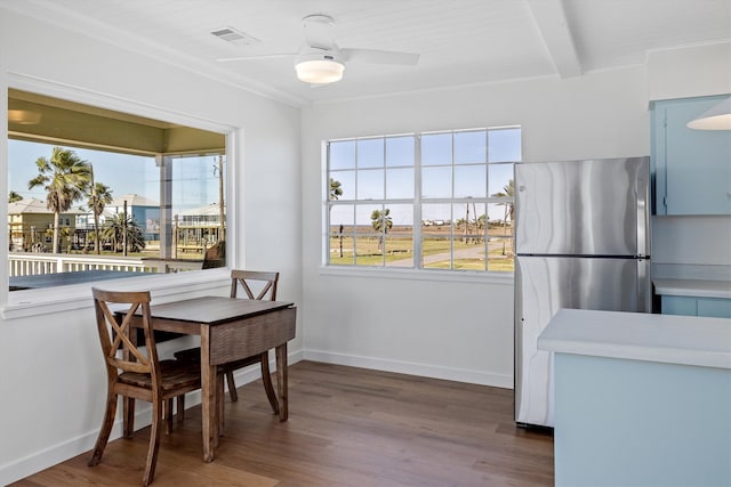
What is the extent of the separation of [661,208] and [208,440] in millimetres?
3064

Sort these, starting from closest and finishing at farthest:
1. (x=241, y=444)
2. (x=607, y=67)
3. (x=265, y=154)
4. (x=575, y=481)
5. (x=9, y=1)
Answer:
(x=575, y=481) → (x=9, y=1) → (x=241, y=444) → (x=607, y=67) → (x=265, y=154)

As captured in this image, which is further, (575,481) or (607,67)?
(607,67)

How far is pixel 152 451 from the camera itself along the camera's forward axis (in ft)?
8.65

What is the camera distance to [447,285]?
4324mm

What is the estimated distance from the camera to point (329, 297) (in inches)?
190

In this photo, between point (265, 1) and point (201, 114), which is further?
point (201, 114)

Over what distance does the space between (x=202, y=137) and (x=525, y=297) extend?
2.59 m

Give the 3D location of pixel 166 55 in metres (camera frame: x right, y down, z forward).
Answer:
(-1.28, -1.21, 3.42)

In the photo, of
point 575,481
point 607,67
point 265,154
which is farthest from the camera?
point 265,154

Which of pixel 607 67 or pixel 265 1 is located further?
pixel 607 67

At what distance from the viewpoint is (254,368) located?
4332 mm

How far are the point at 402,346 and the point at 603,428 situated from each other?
112 inches

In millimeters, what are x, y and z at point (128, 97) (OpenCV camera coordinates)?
(-1447, -892, 3246)

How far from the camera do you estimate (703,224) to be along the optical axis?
138 inches

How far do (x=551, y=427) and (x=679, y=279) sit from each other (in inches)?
51.4

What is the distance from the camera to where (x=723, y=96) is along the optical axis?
328cm

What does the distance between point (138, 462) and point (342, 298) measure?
7.48 feet

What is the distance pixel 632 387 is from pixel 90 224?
118 inches

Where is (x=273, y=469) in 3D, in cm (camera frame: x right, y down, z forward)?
(-48, 118, 278)

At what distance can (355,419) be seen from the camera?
3.47 metres

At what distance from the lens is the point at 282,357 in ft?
11.3

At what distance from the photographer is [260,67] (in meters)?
3.78
